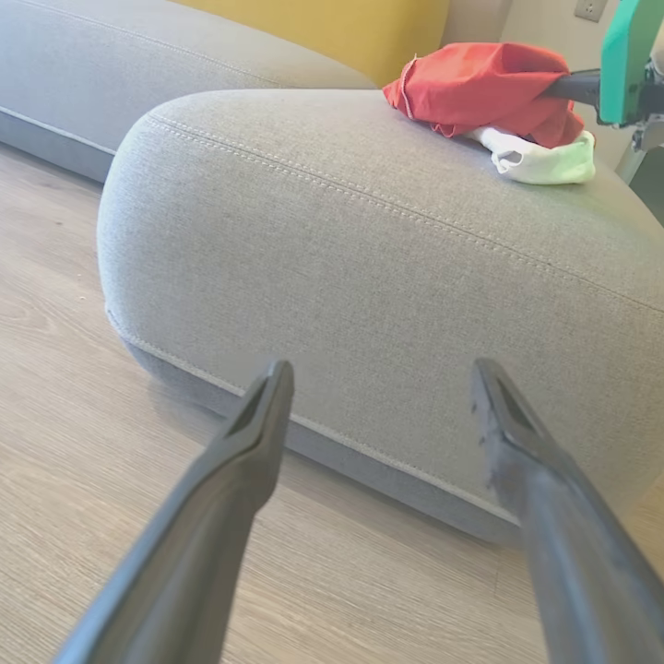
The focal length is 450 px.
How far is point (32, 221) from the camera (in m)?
0.802
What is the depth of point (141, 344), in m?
0.456
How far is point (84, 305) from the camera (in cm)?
65.9
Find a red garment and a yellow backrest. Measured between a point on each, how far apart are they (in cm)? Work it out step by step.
Red garment: pixel (466, 88), depth: about 41.2 cm
Yellow backrest: pixel (372, 33), depth: about 115.9 cm
Offset in the image plane: about 54.7 cm
Depth offset = 115.9 - 41.2 = 74.7 cm
Distance = sqrt(offset in the image plane^2 + depth offset^2) = sqrt(54.7^2 + 74.7^2) = 92.6 cm
